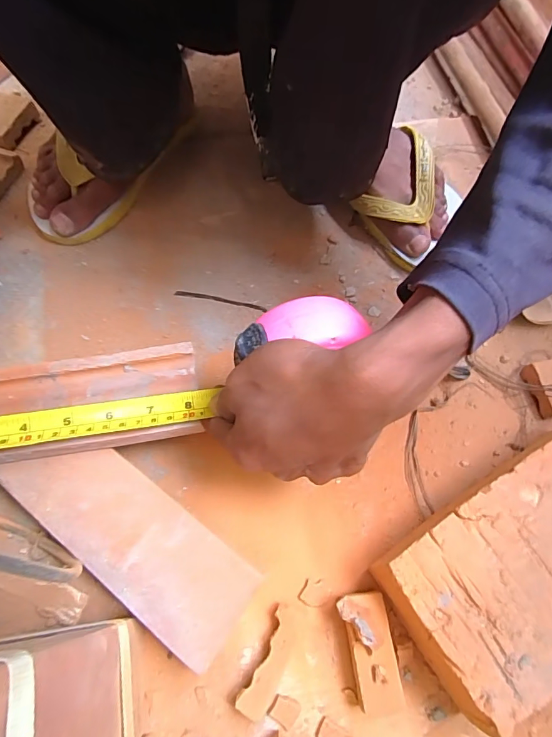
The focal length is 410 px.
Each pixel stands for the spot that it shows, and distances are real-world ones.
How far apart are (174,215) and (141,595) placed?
0.340 meters

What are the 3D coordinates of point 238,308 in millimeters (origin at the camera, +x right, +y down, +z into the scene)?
(-34, -55, 375)

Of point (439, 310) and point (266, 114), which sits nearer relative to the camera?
point (439, 310)

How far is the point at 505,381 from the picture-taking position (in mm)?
355

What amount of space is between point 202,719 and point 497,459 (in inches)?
10.68

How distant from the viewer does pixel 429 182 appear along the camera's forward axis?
378mm

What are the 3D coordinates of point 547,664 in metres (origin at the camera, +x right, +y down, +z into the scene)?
(0.149, 0.162, 0.227)

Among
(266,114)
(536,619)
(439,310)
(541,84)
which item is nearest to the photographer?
(439,310)

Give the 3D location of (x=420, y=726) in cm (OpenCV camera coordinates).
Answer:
(8.9, 21.9, 25.4)

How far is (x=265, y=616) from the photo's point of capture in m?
0.275

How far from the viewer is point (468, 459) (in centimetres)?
32.4

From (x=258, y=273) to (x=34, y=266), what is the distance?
8.31 inches

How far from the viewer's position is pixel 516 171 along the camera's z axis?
0.580ft

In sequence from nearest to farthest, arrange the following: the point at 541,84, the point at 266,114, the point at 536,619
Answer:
the point at 541,84
the point at 536,619
the point at 266,114

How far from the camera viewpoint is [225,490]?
307 mm

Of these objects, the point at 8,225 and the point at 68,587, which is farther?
the point at 8,225

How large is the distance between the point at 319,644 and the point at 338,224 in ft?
1.187

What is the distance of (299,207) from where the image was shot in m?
0.426

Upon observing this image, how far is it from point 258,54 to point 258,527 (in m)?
0.359

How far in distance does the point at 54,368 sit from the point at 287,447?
182 mm

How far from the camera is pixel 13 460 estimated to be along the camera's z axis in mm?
270

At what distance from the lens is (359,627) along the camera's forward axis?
25.0 cm
